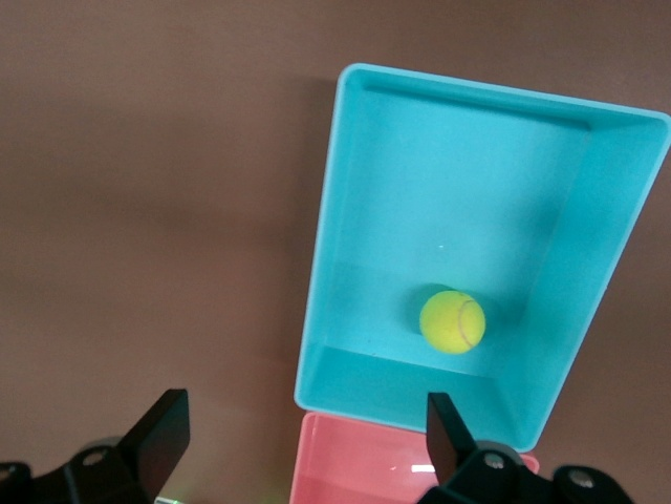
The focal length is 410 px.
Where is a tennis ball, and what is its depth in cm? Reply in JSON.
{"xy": [451, 317], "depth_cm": 39.0}
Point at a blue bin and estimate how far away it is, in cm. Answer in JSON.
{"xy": [495, 193], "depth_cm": 39.5}
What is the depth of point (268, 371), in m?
0.503
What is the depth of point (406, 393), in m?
0.436
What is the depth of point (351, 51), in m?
0.365
